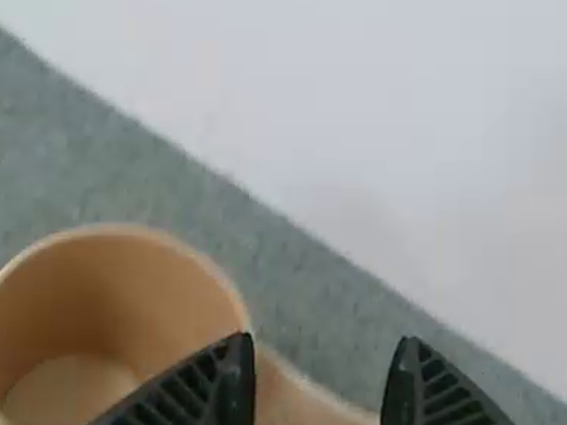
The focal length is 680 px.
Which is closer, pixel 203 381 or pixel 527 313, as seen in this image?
pixel 203 381

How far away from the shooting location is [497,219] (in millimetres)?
381

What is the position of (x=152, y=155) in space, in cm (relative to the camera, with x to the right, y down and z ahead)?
(-8.7, -3.8, 45.5)

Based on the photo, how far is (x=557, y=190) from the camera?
35.4 cm

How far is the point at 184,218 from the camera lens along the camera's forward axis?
0.437m

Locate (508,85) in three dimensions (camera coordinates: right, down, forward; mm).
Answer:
(108, -61, 330)

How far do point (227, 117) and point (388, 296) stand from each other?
0.519ft

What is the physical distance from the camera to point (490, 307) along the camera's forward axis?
424 millimetres

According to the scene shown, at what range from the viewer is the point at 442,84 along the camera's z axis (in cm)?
34.4

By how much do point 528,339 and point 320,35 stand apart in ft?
0.757

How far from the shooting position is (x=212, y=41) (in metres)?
0.390

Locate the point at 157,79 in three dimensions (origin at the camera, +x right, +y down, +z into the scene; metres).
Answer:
(-0.079, -0.084, 0.429)

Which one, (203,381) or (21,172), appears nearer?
(203,381)

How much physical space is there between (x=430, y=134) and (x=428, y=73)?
0.036 metres

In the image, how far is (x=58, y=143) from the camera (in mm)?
439

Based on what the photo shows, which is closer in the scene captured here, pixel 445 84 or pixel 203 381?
pixel 203 381

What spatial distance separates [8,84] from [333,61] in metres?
0.225

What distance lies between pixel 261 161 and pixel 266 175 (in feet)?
0.034

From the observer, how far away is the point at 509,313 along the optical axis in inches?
16.55

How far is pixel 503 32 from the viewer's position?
0.314m

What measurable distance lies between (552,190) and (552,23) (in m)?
0.091
